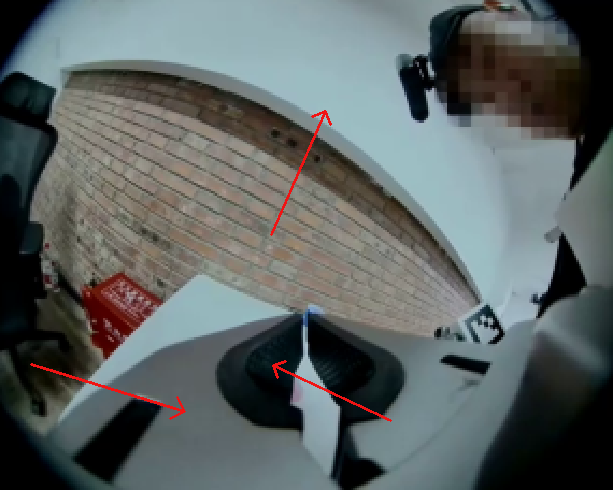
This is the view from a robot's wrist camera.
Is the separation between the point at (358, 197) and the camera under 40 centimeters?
no

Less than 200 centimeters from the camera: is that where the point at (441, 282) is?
yes

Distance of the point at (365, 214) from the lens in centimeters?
approx. 67.3 centimeters

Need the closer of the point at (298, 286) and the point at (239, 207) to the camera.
the point at (239, 207)

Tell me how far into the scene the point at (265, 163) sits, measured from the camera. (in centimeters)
approx. 52.9 centimeters

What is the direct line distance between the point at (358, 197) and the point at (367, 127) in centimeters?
approx. 29.5 centimeters

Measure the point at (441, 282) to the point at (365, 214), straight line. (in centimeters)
approx. 97.1 centimeters

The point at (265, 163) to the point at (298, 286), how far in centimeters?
approx. 53.1 centimeters

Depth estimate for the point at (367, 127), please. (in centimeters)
approx. 44.6 centimeters

